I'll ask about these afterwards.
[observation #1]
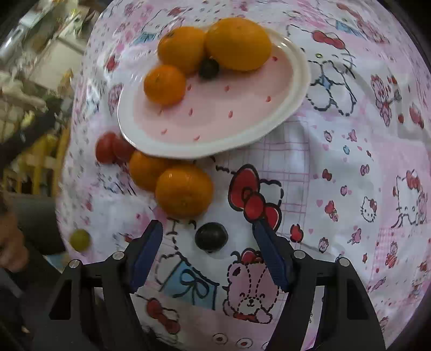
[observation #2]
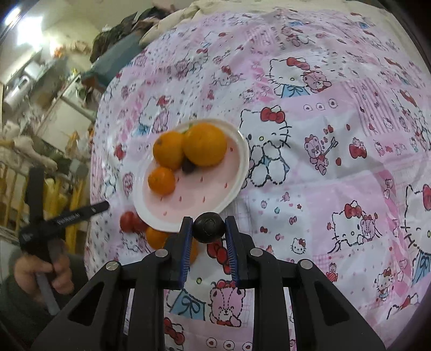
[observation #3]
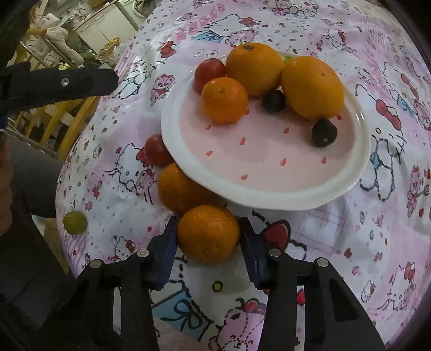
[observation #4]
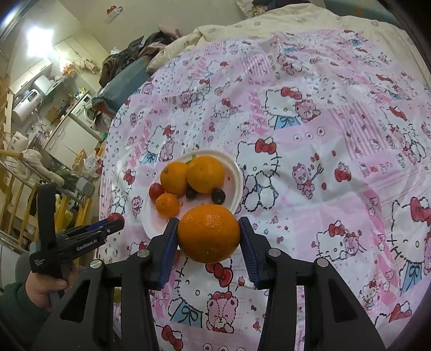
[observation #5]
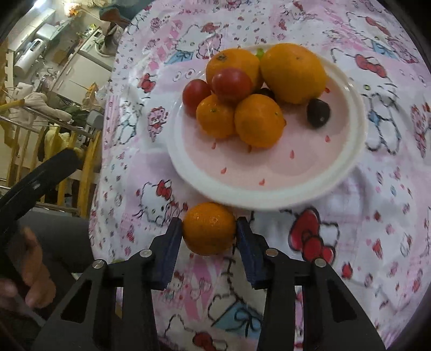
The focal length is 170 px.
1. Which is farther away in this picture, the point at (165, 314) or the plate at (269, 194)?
The point at (165, 314) is further away.
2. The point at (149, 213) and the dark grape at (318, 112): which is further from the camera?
the point at (149, 213)
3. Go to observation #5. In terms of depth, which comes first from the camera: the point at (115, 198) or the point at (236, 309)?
The point at (236, 309), I think.
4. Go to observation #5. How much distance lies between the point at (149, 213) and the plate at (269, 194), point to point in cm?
They're about 14.0 cm apart.
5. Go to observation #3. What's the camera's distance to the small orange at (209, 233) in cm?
9.7 cm.
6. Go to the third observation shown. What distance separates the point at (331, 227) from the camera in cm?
Approximately 9.7 cm.
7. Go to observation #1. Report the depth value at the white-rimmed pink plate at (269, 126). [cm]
Maybe 9.8 cm.
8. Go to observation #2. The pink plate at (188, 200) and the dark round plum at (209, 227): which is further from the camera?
The pink plate is the farther one.
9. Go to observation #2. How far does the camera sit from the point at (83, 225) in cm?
The depth is 115.7 cm.
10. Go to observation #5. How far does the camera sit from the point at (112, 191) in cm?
21.7 cm, roughly.
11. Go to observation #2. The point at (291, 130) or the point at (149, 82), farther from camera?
The more distant is the point at (149, 82).
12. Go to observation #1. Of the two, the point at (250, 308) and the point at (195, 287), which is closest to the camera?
Going with the point at (250, 308).
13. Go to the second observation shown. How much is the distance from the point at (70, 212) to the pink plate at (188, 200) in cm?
Straight line: 17.7 cm.
